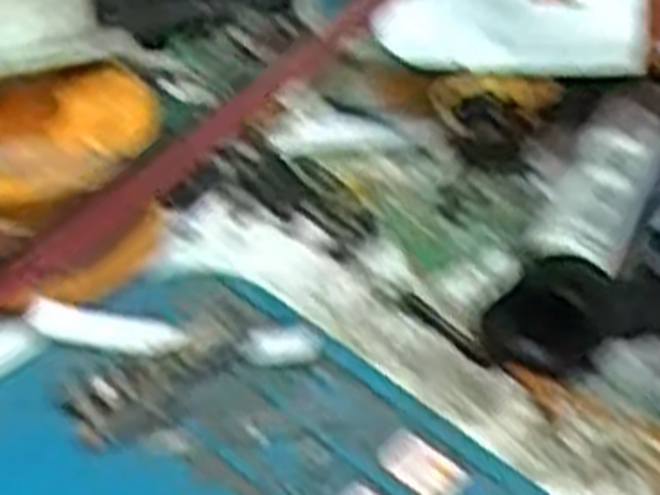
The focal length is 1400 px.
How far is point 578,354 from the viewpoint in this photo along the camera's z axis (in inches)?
10.28

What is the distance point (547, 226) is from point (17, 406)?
104 mm

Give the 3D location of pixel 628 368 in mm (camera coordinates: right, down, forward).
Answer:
(56, 23, 262)

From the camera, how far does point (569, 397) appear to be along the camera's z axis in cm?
25.8

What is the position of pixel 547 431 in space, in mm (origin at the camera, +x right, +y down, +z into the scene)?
(39, 33, 253)

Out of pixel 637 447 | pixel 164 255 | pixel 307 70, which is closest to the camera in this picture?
pixel 637 447

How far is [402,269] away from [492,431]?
0.151 feet

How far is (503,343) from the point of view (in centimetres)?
25.6

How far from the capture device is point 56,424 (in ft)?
0.84

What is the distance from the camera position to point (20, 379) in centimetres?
26.6

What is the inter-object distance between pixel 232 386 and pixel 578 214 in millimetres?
73

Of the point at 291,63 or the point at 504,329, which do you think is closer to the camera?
the point at 504,329

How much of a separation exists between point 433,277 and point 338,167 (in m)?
0.04

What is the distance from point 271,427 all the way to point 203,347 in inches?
0.94

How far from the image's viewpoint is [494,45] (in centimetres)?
27.7

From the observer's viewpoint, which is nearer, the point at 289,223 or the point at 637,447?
the point at 637,447

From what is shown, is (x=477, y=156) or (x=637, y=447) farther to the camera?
(x=477, y=156)

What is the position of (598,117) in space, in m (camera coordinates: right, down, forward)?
(0.056, -0.027, 0.288)

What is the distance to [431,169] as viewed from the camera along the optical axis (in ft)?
1.01

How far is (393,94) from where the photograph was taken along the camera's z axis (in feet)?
1.05

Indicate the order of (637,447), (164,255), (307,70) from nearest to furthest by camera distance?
(637,447) → (164,255) → (307,70)

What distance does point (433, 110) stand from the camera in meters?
0.32

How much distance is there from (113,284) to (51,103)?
0.126 ft
